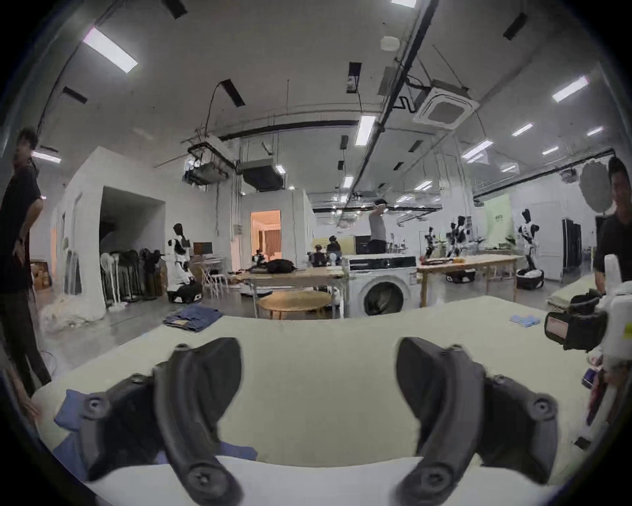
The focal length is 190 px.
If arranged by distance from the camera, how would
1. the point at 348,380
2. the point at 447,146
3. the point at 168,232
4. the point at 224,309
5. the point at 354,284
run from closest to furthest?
the point at 348,380 → the point at 354,284 → the point at 224,309 → the point at 168,232 → the point at 447,146

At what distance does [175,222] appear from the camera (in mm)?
4082

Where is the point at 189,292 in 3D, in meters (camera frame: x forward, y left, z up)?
(2.940, 2.360, -0.717)

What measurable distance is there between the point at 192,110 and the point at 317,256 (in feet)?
18.881

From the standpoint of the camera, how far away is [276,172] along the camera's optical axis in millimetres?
5351

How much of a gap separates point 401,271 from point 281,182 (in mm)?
5685

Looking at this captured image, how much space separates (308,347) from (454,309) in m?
0.814

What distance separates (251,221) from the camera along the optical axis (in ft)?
21.334

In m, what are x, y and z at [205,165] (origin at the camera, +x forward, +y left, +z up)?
(4.491, 3.235, 2.580)

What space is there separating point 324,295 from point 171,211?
4.659m

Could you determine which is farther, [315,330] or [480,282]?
[480,282]

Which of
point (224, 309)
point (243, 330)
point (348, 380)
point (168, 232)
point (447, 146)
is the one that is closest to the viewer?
point (348, 380)

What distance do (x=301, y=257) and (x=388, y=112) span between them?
5002 millimetres

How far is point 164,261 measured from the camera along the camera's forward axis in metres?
3.723

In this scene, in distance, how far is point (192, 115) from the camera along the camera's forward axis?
12.653 ft

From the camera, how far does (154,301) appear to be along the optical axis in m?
2.939

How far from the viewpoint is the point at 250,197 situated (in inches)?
252.83

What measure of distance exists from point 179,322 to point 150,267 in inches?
153.13

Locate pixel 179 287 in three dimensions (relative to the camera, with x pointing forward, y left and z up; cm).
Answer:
(289.6, 257.0, -63.2)

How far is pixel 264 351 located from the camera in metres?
0.601

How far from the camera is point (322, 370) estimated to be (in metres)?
0.487

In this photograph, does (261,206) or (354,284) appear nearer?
(354,284)

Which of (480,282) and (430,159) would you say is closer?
(480,282)
